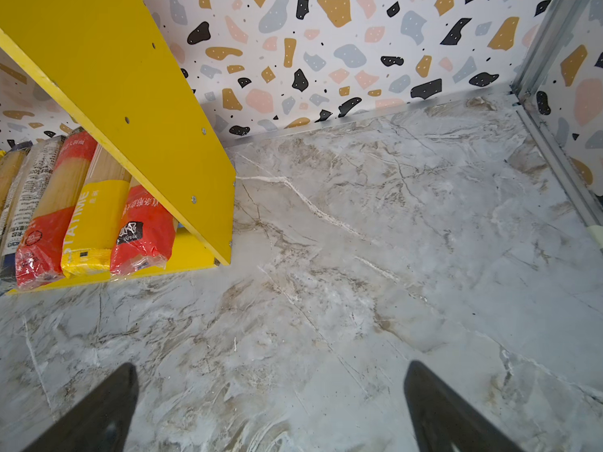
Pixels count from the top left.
What depth would a depth sensor at the camera report for the surface at (235, 134) (inches)?
Answer: 25.1 inches
What depth would a depth sensor at the camera report for the surface at (6, 320) (inches)?
Answer: 19.4 inches
What depth would a depth sensor at the camera report for the surface at (305, 380) (inches)?
Answer: 14.5 inches
What depth would a depth sensor at the camera report for the surface at (67, 199) (inches)?
Answer: 14.1 inches
What depth would a depth sensor at the camera report for the surface at (541, 414) (inches)?
Answer: 12.7 inches
